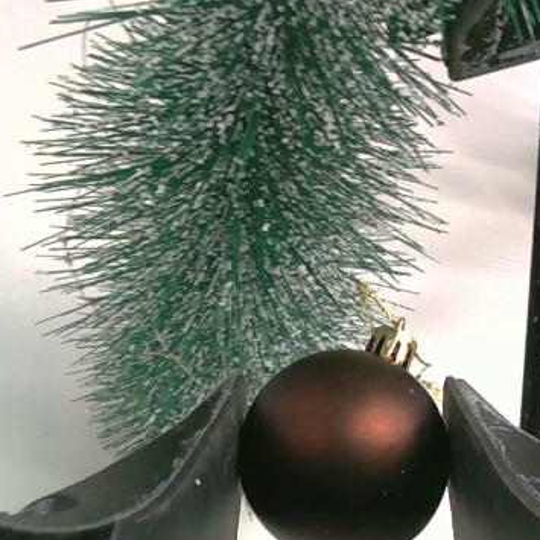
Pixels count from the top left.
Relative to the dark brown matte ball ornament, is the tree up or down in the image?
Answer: Up
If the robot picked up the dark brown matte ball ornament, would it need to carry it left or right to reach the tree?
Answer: Left
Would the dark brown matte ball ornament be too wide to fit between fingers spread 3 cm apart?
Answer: Yes
